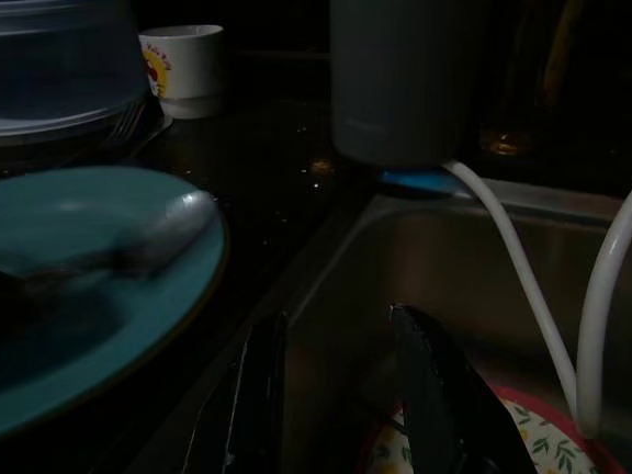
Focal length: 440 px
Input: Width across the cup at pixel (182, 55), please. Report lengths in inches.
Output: 3.0
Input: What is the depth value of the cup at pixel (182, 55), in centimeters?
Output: 43.1
